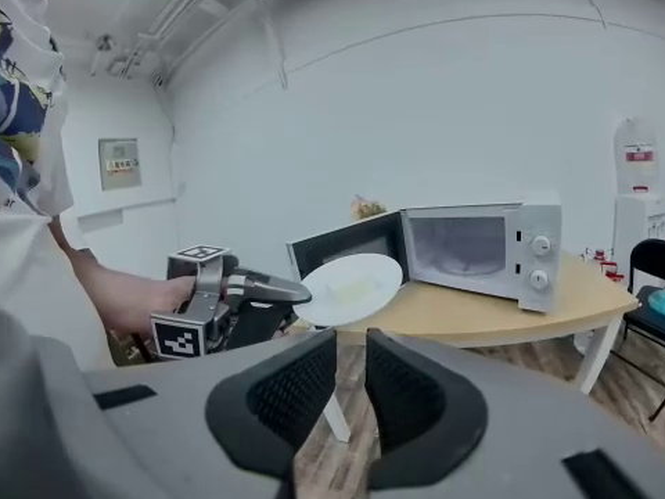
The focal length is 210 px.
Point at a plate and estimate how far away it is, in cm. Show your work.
Location: (348, 289)
Endpoints: (311, 300), (401, 274)
Apparent size = √((401 - 311)² + (300 - 274)²) = 94 px
Physical size ≈ 12.0 cm
Depth = focal length · physical size / apparent size = 210 · 12.0 / 94 = 26.8 cm
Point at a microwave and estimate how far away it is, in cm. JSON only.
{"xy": [493, 248], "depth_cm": 51.7}
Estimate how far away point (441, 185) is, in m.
1.218
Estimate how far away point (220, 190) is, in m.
1.813
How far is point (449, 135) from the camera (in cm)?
116.4
